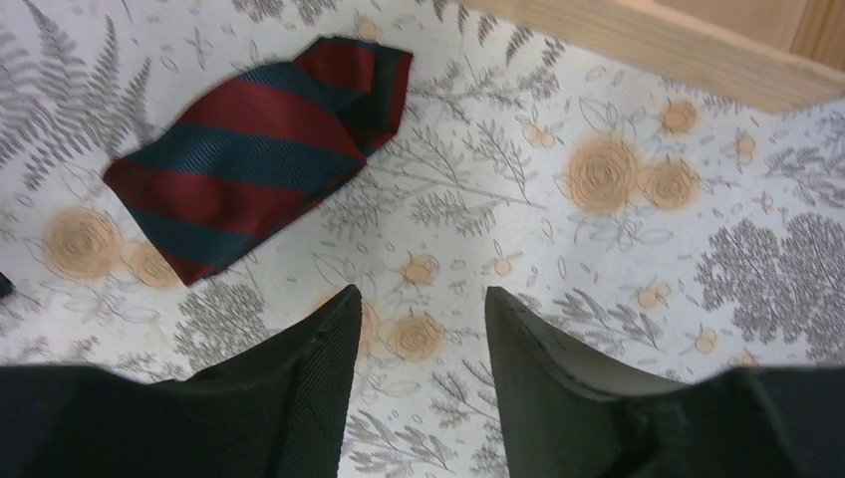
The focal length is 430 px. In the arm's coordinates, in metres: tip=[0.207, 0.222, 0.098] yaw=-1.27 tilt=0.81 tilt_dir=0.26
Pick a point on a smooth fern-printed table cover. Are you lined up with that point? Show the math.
Smooth fern-printed table cover: at (576, 183)
Going straight down, the gripper lands at: (418, 266)
Gap right in the image ≈ 0.091 m
Gap up in the image ≈ 0.046 m
Image right, in the arm's axes = (cos(yaw), sin(yaw)) = (cos(-1.27), sin(-1.27)) = (0.296, -0.955)
Image up, in the arm's axes = (-sin(yaw), cos(yaw)) = (0.955, 0.296)
Move = gap right * image right + gap up * image up = 0.091 * (0.296, -0.955) + 0.046 * (0.955, 0.296) = (0.071, -0.073) m
Target = tip + move = (0.207, 0.222) + (0.071, -0.073) = (0.278, 0.149) m
Distance to move = sqrt(0.071^2 + (-0.073)^2) = 0.102 m
Lined up (within 0.02 m)? 0.102 >= 0.02, so no
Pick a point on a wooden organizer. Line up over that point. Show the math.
Wooden organizer: at (755, 50)
Going straight down, the gripper lands at: (418, 266)
Gap right in the image ≈ 0.154 m
Gap up in the image ≈ 0.103 m
Image right, in the arm's axes = (cos(yaw), sin(yaw)) = (cos(-1.27), sin(-1.27)) = (0.296, -0.955)
Image up, in the arm's axes = (-sin(yaw), cos(yaw)) = (0.955, 0.296)
Move = gap right * image right + gap up * image up = 0.154 * (0.296, -0.955) + 0.103 * (0.955, 0.296) = (0.144, -0.117) m
Target = tip + move = (0.207, 0.222) + (0.144, -0.117) = (0.351, 0.105) m
Distance to move = sqrt(0.144^2 + (-0.117)^2) = 0.186 m
Lined up before moving (within 0.02 m)? 0.186 >= 0.02, so no
